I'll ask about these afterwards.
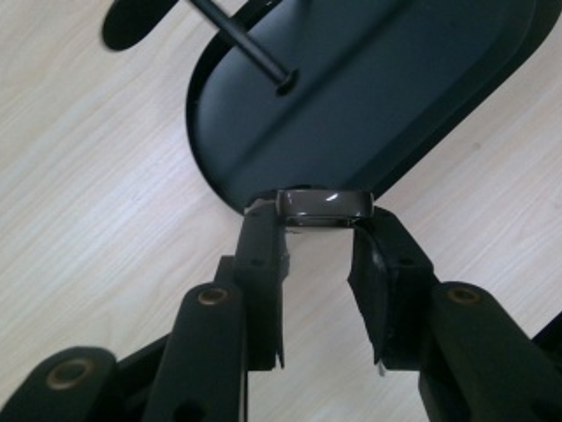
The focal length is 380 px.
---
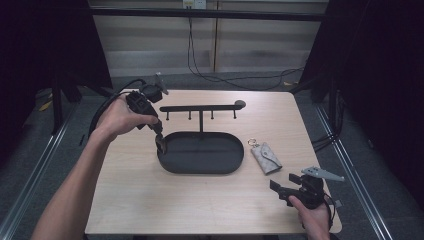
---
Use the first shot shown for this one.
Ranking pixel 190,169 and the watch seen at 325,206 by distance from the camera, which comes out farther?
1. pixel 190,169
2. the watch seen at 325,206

1

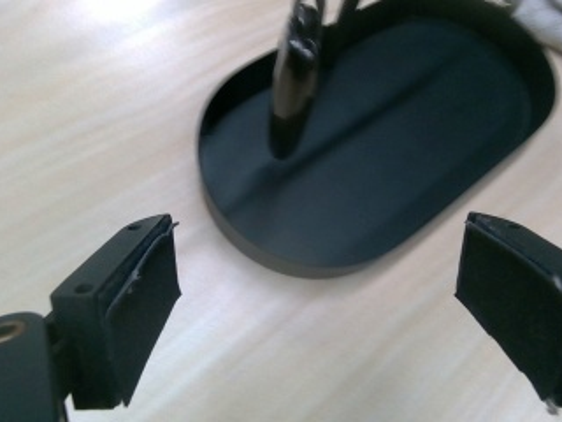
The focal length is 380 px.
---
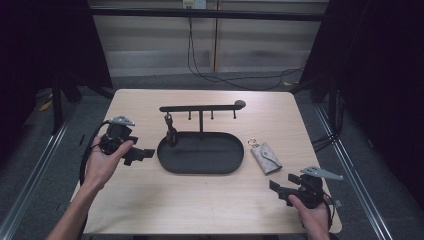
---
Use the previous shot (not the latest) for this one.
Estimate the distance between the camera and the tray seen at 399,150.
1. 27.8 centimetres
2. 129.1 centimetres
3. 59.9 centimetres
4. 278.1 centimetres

1

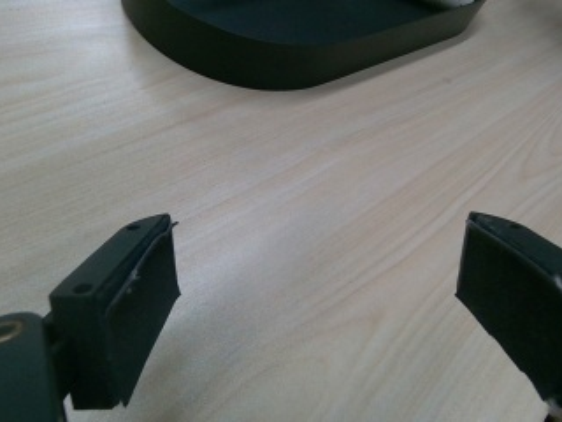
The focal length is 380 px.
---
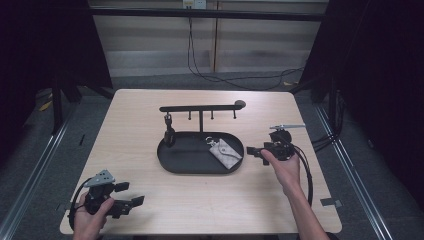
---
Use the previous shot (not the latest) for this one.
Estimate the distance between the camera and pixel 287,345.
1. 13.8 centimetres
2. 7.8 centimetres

1

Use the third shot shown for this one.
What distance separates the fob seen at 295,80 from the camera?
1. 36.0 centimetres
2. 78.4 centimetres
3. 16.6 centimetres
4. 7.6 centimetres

3

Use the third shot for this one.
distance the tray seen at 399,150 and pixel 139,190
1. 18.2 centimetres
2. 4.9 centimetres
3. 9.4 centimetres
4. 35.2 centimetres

1

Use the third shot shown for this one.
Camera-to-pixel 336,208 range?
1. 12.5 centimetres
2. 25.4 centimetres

2

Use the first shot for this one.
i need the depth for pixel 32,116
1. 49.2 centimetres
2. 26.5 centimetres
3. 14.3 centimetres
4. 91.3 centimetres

2

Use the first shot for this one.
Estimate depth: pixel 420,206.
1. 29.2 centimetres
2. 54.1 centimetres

1

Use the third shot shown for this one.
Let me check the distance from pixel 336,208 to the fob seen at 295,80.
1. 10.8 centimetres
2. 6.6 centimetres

1

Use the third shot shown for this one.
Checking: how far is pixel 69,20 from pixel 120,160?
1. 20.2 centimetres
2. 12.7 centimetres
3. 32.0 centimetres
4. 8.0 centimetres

2

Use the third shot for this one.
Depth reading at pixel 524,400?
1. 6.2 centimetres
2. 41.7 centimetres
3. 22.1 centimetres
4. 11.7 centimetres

3

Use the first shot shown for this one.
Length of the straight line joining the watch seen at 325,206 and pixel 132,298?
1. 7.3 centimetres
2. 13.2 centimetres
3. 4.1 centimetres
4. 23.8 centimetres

4

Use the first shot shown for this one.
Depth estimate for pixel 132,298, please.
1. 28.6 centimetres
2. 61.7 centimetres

1

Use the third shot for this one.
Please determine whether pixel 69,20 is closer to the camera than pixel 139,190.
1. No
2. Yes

1

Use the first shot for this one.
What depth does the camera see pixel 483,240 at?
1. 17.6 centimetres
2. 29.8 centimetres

2

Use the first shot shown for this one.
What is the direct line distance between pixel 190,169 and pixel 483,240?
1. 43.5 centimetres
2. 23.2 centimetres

2

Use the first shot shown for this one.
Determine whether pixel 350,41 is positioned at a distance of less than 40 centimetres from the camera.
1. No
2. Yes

2

